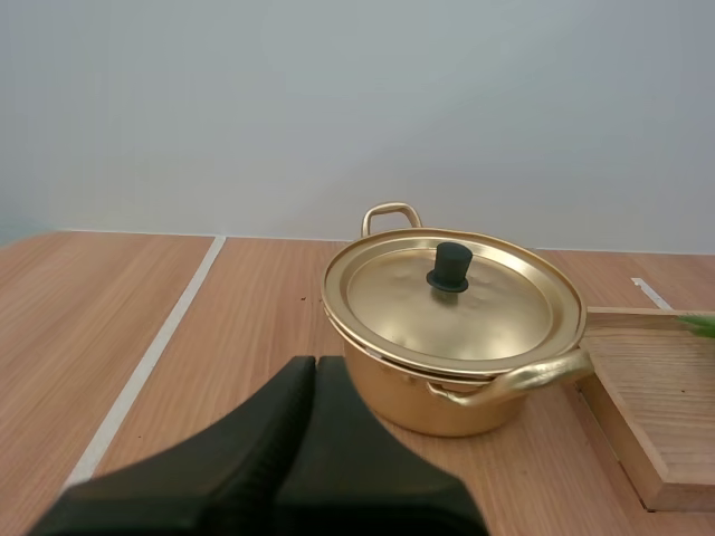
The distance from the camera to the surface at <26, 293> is 38cm.
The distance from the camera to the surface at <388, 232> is 35cm.
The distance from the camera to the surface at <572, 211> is 48cm.
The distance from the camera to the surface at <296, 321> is 37cm.
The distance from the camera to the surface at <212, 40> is 39cm.
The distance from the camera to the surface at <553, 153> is 45cm.
